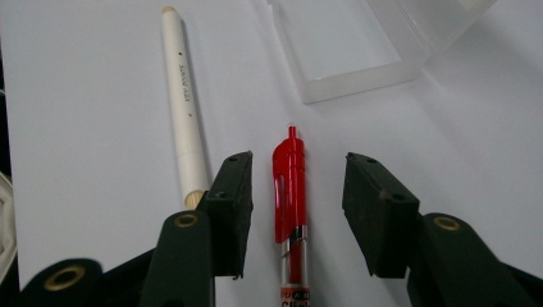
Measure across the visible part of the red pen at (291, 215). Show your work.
Actual size ≈ 1.5 cm
Opposite edges: (274, 216), (306, 215)
Size in the image = √((306 − 274)² + (216 − 215)²) = 32 px
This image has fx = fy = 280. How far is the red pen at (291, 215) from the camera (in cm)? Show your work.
Depth = focal length × actual size / size in the image = 280 × 1.5 / 32 = 13.1 cm
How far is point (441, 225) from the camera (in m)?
0.07
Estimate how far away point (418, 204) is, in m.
0.07
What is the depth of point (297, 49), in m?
0.18
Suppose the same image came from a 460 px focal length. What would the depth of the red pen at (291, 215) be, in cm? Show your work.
Depth = focal length × actual size / size in the image = 460 × 1.5 / 32 = 21.6 cm
